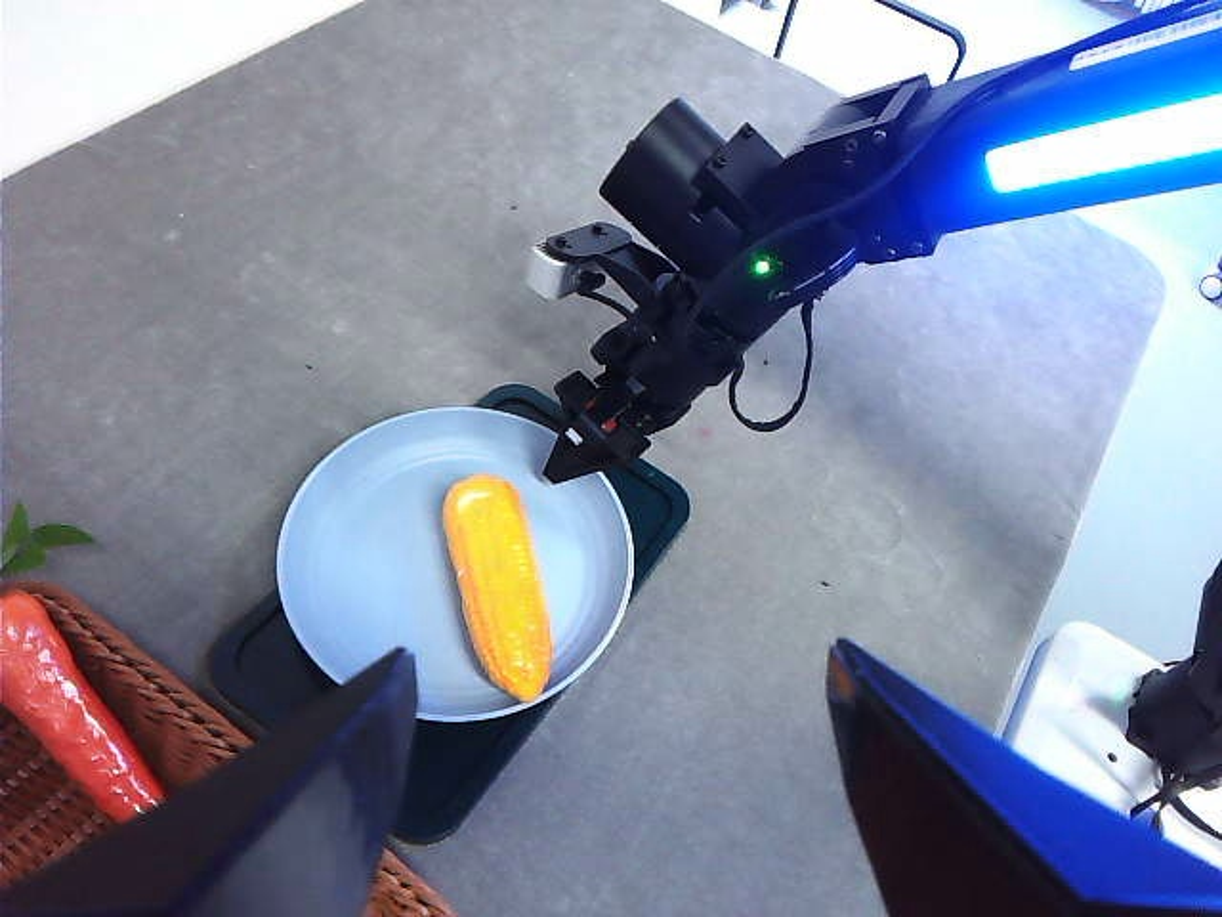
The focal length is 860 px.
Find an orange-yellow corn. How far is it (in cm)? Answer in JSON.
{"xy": [499, 583], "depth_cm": 48.5}
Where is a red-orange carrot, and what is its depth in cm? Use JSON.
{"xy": [67, 690], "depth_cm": 39.5}
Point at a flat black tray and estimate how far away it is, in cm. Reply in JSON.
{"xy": [659, 505], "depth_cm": 58.1}
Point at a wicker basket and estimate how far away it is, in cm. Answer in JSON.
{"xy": [58, 805], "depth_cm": 41.2}
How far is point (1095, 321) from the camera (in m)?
0.770
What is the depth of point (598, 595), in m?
0.525
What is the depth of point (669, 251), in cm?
42.7
